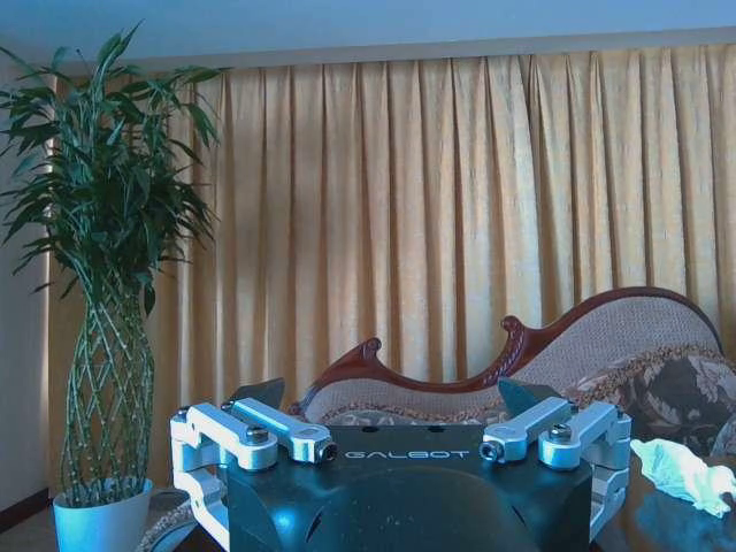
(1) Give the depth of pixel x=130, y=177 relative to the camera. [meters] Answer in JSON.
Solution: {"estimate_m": 1.70}
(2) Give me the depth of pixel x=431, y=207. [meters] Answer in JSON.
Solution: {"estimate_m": 2.39}
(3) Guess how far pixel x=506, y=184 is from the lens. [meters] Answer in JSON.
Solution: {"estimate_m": 2.36}
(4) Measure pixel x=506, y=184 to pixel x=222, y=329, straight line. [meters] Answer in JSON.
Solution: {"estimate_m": 1.68}
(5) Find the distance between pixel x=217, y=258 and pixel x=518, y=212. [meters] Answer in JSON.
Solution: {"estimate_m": 1.60}
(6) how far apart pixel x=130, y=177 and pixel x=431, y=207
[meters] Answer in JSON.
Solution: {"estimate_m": 1.41}
